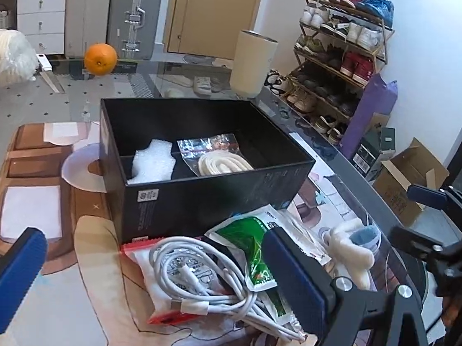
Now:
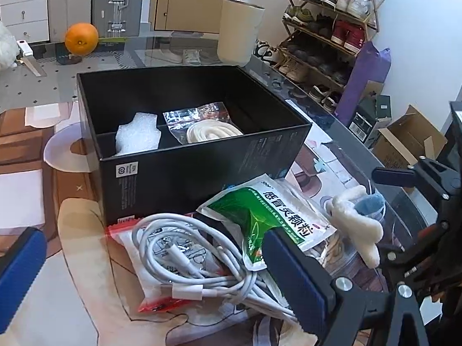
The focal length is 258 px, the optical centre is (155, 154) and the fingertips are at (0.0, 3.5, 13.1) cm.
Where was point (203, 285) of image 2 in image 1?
[209, 301]
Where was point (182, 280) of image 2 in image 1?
[191, 296]
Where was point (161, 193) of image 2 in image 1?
[174, 217]
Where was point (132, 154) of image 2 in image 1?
[154, 182]
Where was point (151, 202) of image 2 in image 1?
[164, 224]
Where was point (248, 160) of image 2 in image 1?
[255, 192]
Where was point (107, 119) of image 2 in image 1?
[125, 143]
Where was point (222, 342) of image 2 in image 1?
out of view
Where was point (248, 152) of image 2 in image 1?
[255, 184]
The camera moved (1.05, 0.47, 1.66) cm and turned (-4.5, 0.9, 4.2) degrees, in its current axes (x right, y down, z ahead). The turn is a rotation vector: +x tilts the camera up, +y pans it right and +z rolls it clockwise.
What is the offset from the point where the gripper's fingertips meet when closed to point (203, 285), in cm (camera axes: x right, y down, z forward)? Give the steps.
Match in image 1: (209, 301)
Lens distortion: too large to triangulate
Estimated depth ≈ 12.6 cm
Right of the camera ≈ 2.6 cm
Down from the camera ≈ 7.1 cm
From the fingertips = (right, down, depth) − fingertips = (2.6, 7.1, 12.6) − (0.0, 3.5, 13.1) = (2.6, 3.6, -0.5) cm
Would the fingertips close on that exact spot? no
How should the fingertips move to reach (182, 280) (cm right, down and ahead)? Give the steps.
Match in image 1: (191, 296)
Lens distortion: too large to triangulate
Estimated depth ≈ 12.4 cm
Right of the camera ≈ 1.4 cm
Down from the camera ≈ 6.7 cm
From the fingertips = (right, down, depth) − fingertips = (1.4, 6.7, 12.4) − (0.0, 3.5, 13.1) = (1.4, 3.2, -0.7) cm
Would the fingertips close on that exact spot? no
